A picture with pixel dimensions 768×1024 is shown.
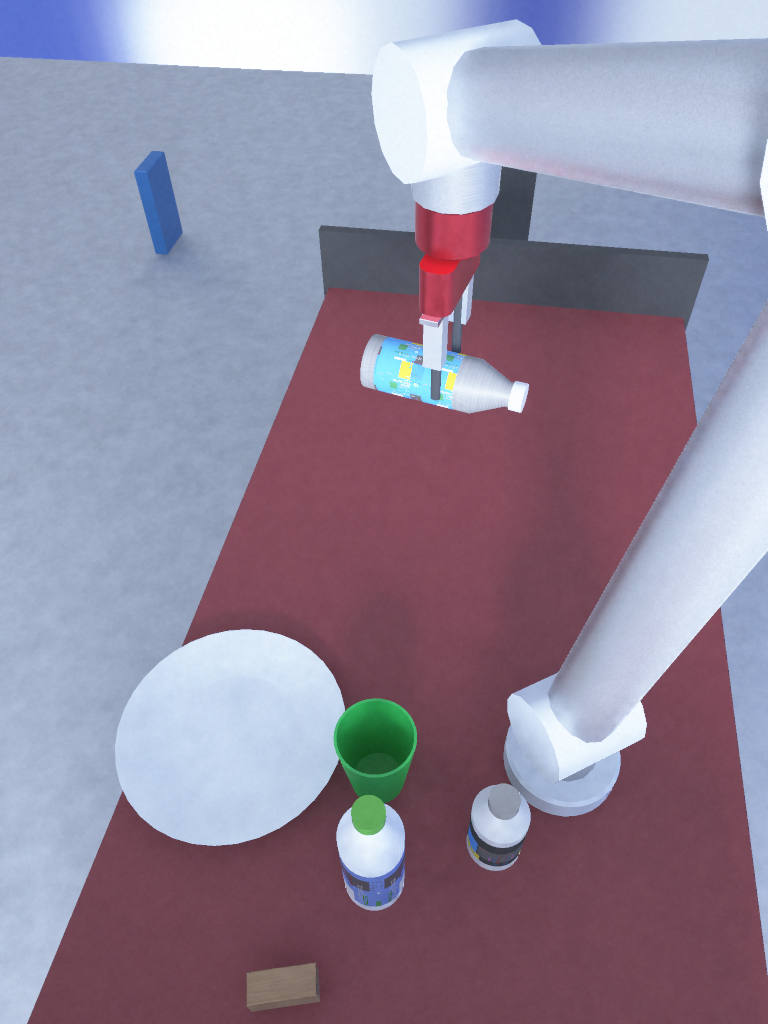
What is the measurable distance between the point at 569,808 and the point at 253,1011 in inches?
14.43

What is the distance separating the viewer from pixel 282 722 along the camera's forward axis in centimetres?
90.4

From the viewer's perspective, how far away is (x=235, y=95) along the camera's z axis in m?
4.248

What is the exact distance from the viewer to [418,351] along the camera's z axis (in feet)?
2.571

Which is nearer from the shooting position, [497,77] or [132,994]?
[497,77]

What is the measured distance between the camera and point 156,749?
881 millimetres

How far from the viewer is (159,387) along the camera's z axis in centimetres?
258.4

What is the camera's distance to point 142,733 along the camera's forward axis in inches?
34.96

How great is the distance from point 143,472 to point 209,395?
385 mm

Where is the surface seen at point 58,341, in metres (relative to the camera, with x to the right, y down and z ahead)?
(-1.180, -0.618, 2.767)

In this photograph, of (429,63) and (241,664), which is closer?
(429,63)

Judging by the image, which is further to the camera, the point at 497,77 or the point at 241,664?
the point at 241,664

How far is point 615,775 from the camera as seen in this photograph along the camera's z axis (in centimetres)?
82.5

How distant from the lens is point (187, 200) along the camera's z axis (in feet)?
11.329

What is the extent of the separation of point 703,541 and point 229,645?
2.143 feet

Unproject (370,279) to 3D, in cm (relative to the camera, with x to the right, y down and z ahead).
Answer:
(-2.6, -45.4, 148.9)

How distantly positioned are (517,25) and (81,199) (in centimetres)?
343.9
